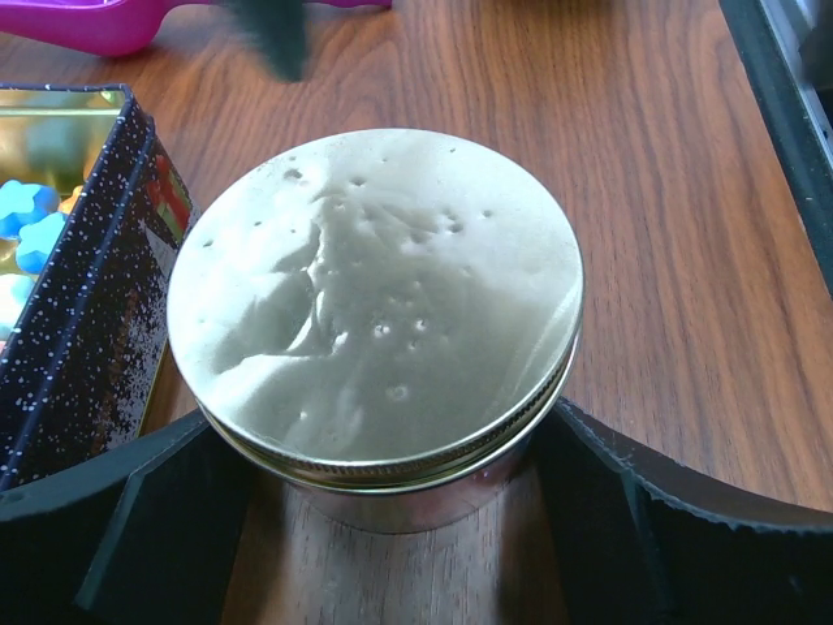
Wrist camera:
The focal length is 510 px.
1. Would a ruler show the lid as wider than 200 millimetres? (Y/N)
N
